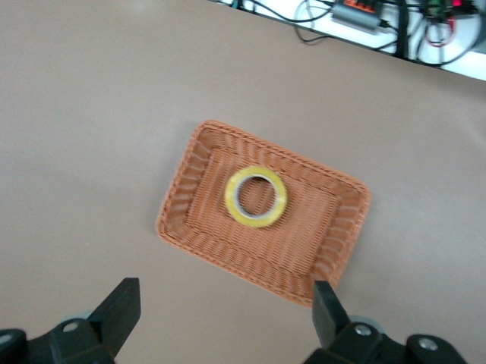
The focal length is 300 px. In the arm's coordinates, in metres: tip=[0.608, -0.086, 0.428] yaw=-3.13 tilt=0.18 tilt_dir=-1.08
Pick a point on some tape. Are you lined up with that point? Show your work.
Tape: at (257, 221)
Spot straight below the gripper: (258, 230)
Error right in the image ≈ -0.001 m
Error up in the image ≈ 0.020 m
Image right, in the arm's axes = (cos(yaw), sin(yaw)) = (cos(-3.13), sin(-3.13)) = (-1.000, -0.012)
Image up, in the arm's axes = (-sin(yaw), cos(yaw)) = (0.012, -1.000)
Move = error right · image right + error up · image up = -0.001 · (-1.000, -0.012) + 0.020 · (0.012, -1.000) = (0.001, -0.020) m
New position = tip + move = (0.608, -0.086) + (0.001, -0.020) = (0.609, -0.106) m
Distance to move = √(0.001² + (-0.020)²) = 0.02002 m
Lined up (within 0.02 m)? 0.02002 ≥ 0.02, so no
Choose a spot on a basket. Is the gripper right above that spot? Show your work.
Basket: at (206, 228)
Spot straight below the gripper: (258, 230)
Error right in the image ≈ -0.108 m
Error up in the image ≈ 0.005 m
Image right, in the arm's axes = (cos(yaw), sin(yaw)) = (cos(-3.13), sin(-3.13)) = (-1.000, -0.012)
Image up, in the arm's axes = (-sin(yaw), cos(yaw)) = (0.012, -1.000)
Move = error right · image right + error up · image up = -0.108 · (-1.000, -0.012) + 0.005 · (0.012, -1.000) = (0.108, -0.004) m
New position = tip + move = (0.608, -0.086) + (0.108, -0.004) = (0.716, -0.090) m
Distance to move = √(0.108² + (-0.004)²) = 0.108 m
Lined up (within 0.02 m)? 0.108 ≥ 0.02, so no
